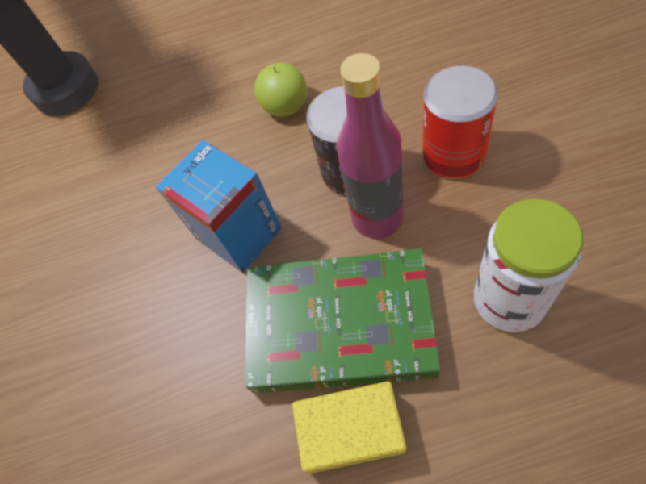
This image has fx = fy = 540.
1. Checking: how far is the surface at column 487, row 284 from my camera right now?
47.8 cm
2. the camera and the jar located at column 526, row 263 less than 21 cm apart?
no
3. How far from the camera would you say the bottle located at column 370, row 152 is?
47.0 cm
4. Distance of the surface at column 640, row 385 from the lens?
49.4 cm
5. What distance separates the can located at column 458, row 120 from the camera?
53.0 cm
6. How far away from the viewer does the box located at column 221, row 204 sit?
51.5 cm
